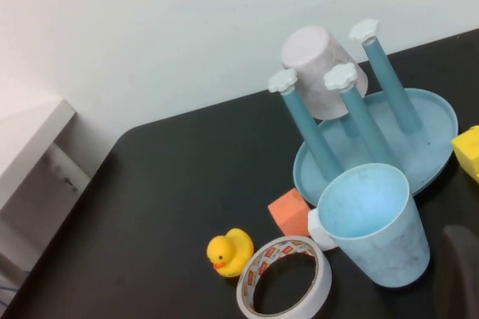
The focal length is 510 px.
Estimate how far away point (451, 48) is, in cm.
61.0
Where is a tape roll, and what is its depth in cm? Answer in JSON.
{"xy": [292, 244], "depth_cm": 48.2}
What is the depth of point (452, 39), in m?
0.623
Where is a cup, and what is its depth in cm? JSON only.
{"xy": [367, 212], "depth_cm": 42.7}
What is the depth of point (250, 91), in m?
0.814
